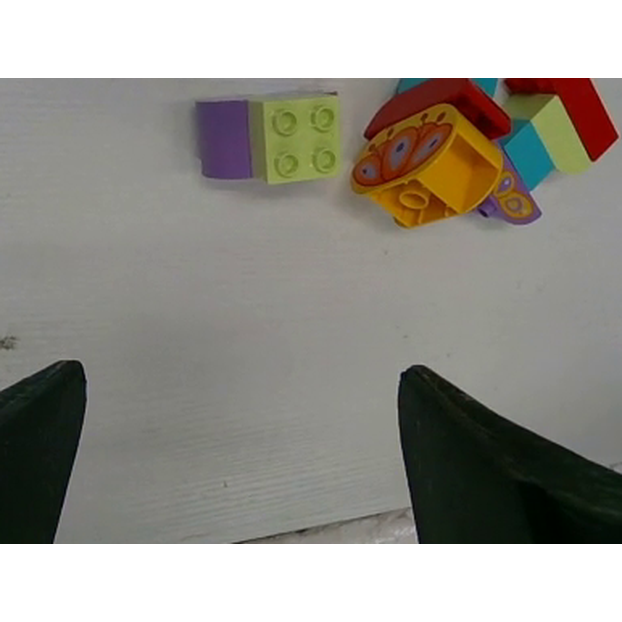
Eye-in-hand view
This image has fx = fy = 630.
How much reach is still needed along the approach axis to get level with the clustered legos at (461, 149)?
About 5.3 in, forward only.
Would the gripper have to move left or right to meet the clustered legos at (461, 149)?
Pretty sure it's right.
